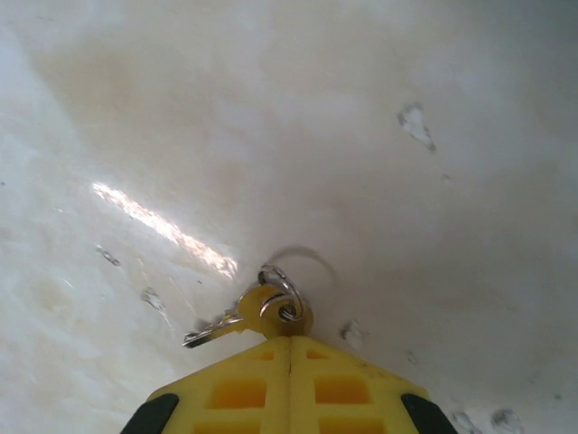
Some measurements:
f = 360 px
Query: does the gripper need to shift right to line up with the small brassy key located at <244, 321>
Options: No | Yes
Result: No
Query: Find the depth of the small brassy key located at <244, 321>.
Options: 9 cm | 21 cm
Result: 9 cm
